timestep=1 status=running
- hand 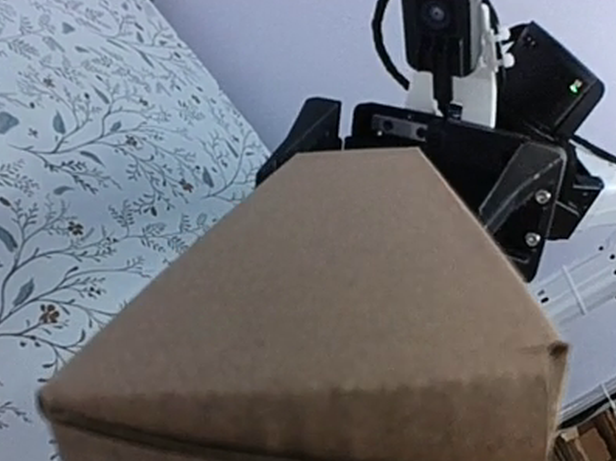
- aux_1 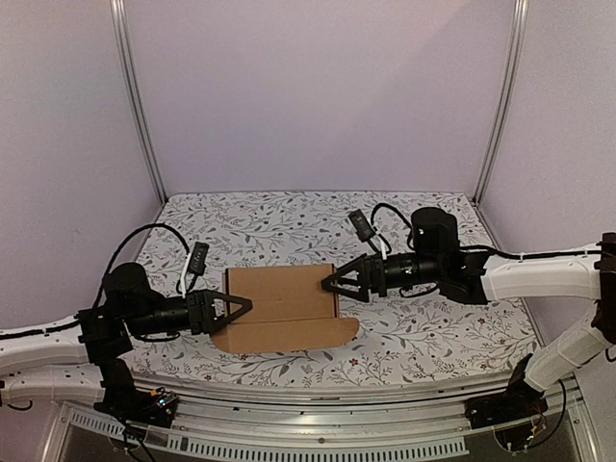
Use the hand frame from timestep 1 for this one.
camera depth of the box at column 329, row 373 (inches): 2
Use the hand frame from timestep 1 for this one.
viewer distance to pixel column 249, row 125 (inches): 32
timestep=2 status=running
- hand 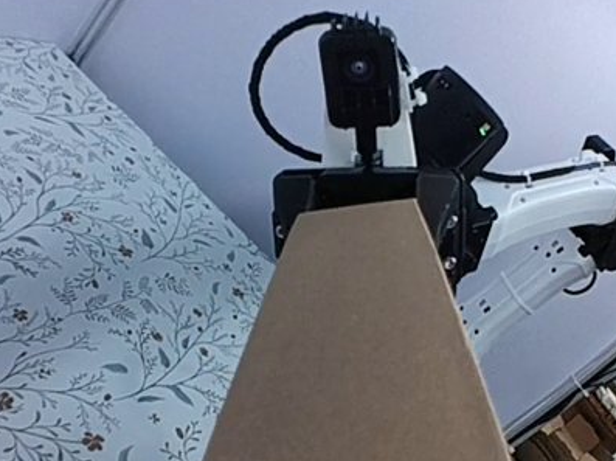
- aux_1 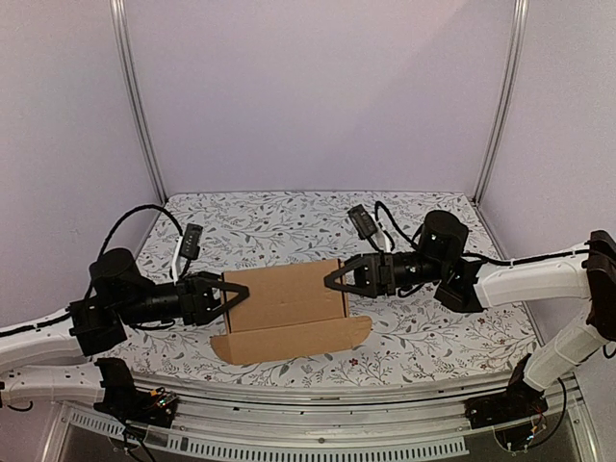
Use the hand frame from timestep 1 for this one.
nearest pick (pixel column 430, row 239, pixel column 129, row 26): pixel column 430, row 239
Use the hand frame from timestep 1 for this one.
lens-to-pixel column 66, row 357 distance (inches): 12
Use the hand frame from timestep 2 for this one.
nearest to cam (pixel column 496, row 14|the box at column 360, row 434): box at column 360, row 434
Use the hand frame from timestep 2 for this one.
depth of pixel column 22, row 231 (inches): 18
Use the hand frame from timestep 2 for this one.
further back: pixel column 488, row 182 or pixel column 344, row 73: pixel column 488, row 182
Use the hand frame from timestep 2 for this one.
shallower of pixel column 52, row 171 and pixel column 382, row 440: pixel column 382, row 440
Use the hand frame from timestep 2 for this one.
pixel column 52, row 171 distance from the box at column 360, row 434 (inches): 23
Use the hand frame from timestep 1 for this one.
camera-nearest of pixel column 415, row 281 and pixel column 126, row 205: pixel column 415, row 281
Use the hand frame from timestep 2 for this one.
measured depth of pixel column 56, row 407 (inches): 14
